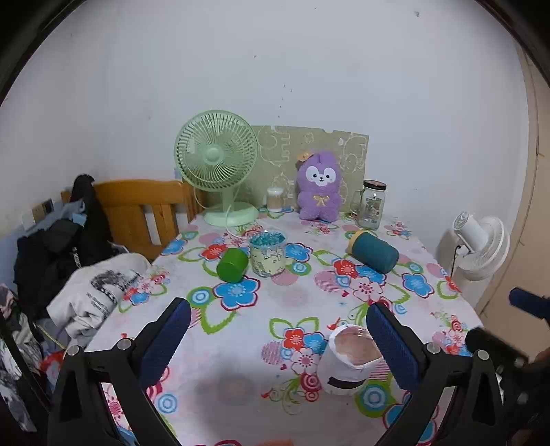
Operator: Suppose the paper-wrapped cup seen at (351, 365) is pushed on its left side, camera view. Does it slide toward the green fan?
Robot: no
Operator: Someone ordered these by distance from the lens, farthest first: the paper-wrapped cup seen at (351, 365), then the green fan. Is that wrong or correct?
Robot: wrong
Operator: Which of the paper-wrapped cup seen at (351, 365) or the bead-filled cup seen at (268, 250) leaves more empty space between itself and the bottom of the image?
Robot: the bead-filled cup
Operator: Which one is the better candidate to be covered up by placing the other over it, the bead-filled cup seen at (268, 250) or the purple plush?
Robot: the bead-filled cup
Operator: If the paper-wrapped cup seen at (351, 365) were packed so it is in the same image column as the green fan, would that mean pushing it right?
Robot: no
